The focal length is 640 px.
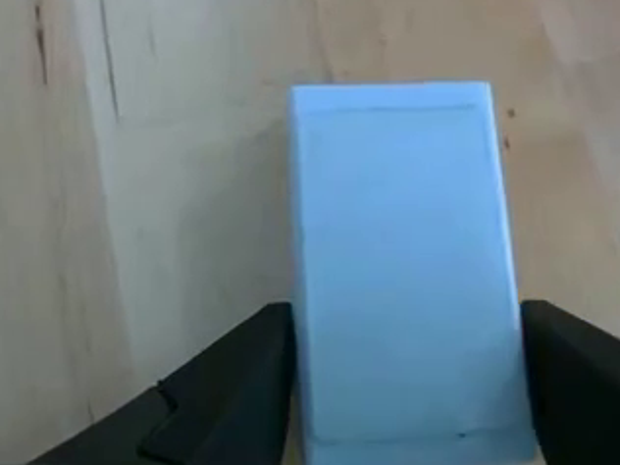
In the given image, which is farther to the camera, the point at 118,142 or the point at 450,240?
the point at 118,142

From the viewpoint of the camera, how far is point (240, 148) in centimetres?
12.0

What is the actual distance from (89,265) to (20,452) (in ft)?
0.107

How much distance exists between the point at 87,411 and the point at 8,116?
0.056 m

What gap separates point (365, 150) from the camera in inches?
3.97

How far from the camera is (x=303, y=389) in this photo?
0.094m

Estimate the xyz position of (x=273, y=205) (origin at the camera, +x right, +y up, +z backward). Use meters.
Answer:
(-0.006, 0.005, -0.117)

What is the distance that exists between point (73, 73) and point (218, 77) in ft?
0.090

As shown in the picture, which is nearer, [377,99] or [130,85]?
[377,99]

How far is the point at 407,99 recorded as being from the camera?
103 millimetres

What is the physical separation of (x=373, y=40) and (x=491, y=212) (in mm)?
46

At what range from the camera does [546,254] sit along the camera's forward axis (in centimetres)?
11.3

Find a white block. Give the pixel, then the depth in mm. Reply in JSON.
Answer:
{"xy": [399, 263], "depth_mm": 96}

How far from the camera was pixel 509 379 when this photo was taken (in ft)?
0.303

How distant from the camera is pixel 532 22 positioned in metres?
0.123

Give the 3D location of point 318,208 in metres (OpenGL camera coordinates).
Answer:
(0.002, 0.004, -0.099)

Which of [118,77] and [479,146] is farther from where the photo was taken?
[118,77]

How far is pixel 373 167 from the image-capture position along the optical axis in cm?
10.0
